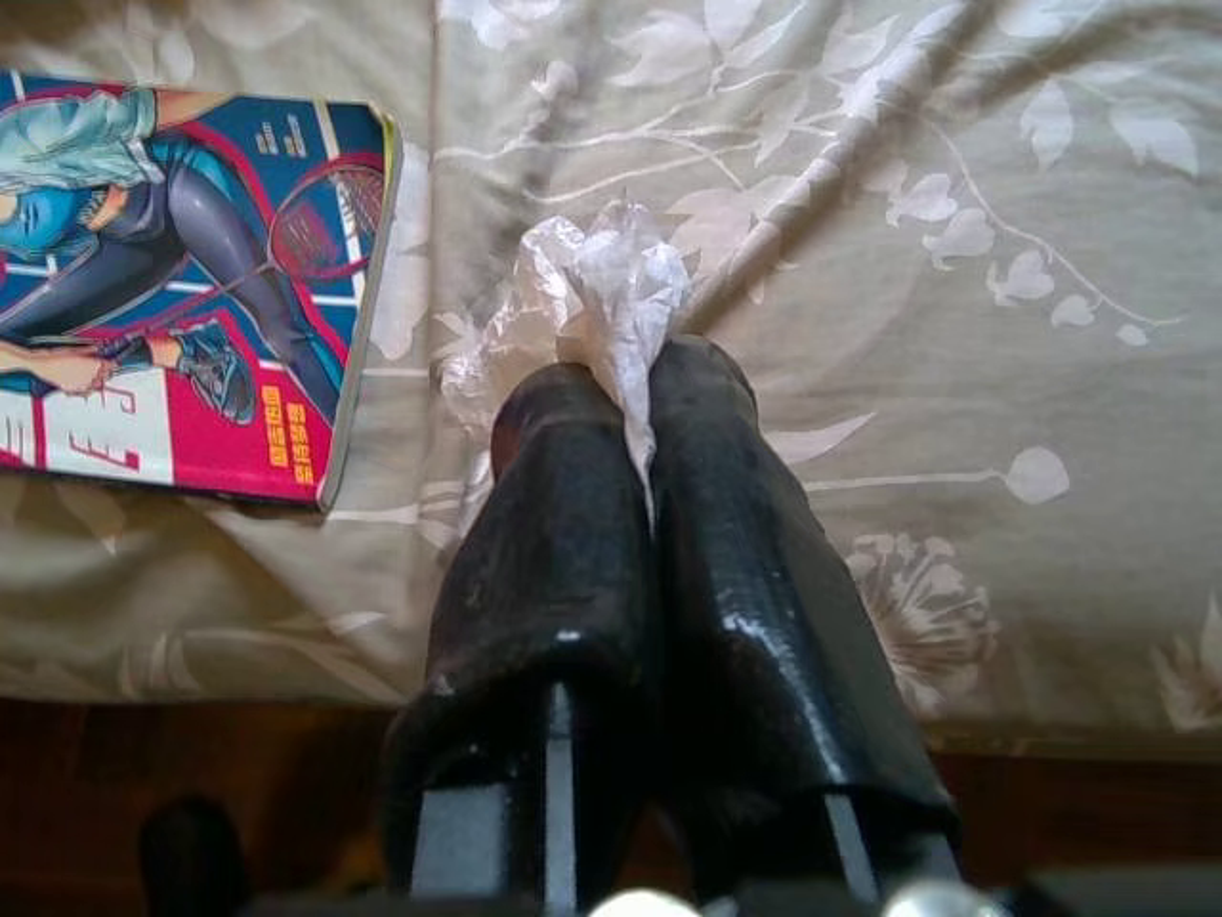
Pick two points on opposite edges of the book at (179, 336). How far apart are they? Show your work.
True size ≈ 13.0 cm
Opposite edges: (165, 485), (202, 96)
Size in the image = sqrt((202 - 165)^2 + (485 - 96)^2) = 391 px
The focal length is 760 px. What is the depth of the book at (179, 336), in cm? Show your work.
Distance from the camera = focal length * true size / size in the image = 760 * 13.0 / 391 = 25.3 cm
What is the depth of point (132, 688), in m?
0.261
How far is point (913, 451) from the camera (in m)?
0.253
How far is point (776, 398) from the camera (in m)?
0.253
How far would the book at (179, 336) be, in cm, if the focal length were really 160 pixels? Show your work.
Distance from the camera = focal length * true size / size in the image = 160 * 13.0 / 391 = 5.3 cm
